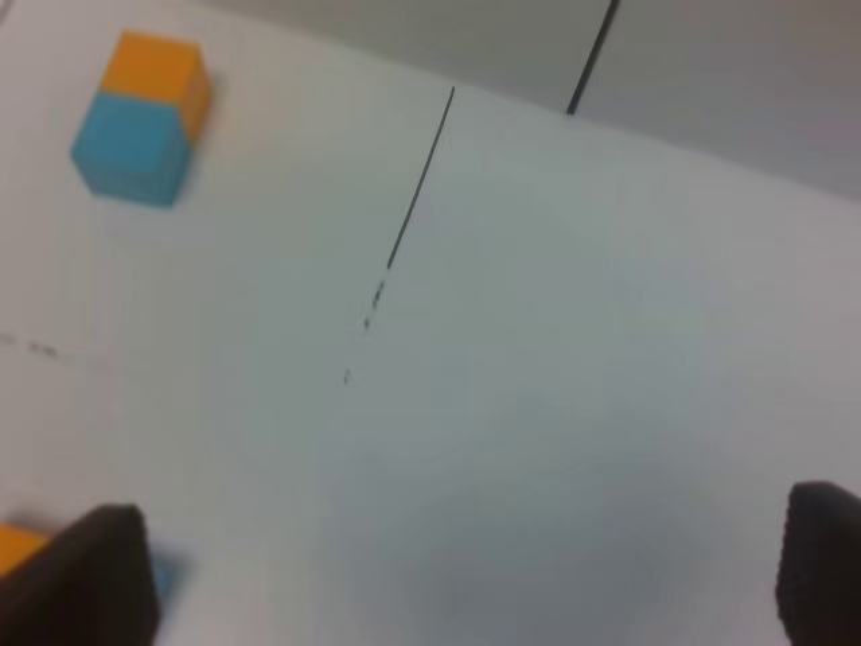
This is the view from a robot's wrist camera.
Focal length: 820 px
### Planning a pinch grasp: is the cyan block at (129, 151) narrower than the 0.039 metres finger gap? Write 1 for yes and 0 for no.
0

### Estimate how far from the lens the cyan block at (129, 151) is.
About 39.6 centimetres.

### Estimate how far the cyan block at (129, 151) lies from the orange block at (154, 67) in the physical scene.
About 5.2 centimetres.

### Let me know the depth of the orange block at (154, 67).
About 41.8 centimetres.

